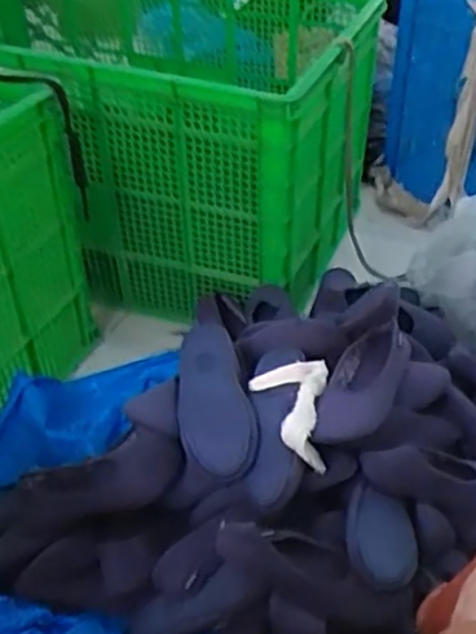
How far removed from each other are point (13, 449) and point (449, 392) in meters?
0.744

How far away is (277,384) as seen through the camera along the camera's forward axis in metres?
1.059

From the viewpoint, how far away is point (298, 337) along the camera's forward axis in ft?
3.656

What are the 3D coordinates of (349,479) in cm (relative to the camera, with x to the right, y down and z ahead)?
(15.6, 22.7, 102.2)

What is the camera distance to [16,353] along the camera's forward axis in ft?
4.525

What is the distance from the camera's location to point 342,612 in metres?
0.932

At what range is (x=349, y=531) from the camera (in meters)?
0.977

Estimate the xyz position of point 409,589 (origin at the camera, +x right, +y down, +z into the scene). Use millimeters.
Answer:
(221, 351, 921)

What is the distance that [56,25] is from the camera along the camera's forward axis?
2324 mm

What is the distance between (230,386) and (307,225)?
24.88 inches

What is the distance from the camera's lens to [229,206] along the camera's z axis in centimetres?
148.0

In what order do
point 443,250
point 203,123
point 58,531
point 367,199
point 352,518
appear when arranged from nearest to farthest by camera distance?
point 352,518 → point 58,531 → point 203,123 → point 443,250 → point 367,199

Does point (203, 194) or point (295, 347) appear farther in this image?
point (203, 194)

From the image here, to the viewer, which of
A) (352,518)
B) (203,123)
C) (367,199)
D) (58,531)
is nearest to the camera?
(352,518)

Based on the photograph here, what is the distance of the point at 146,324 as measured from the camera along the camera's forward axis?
1690 mm

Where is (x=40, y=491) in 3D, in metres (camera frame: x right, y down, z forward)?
(-0.292, 0.260, 1.116)

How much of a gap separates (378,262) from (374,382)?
93.2 centimetres

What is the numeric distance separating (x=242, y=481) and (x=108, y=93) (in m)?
0.774

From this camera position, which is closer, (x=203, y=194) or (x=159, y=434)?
(x=159, y=434)

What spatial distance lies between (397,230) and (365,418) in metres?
1.120

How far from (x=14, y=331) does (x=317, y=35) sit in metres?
1.200

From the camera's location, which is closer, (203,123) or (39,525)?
(39,525)

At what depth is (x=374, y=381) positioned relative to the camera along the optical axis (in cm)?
104.2
